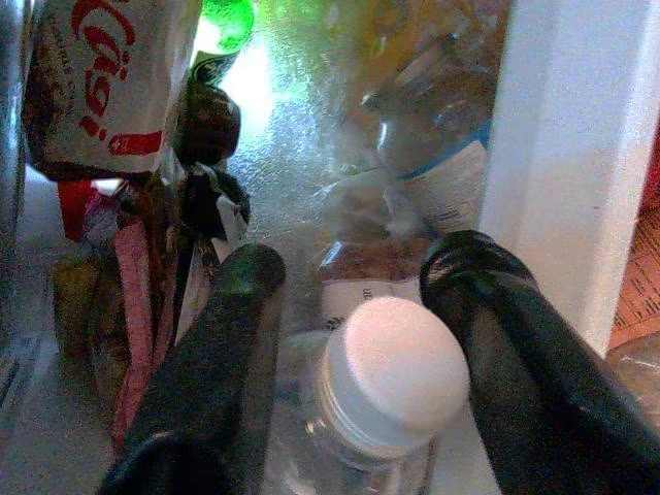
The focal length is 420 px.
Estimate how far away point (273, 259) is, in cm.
9.4
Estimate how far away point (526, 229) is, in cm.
9.4
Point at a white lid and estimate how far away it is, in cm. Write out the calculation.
Location: (393, 376)
Edges: (337, 431), (443, 324)
Span in the image = sqrt((443 - 337)^2 + (431 - 324)^2) = 151 px
Physical span: about 2.8 cm
Distance from the camera = focal length * physical span / span in the image = 420 * 2.8 / 151 = 7.8 cm
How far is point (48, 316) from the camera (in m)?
0.342
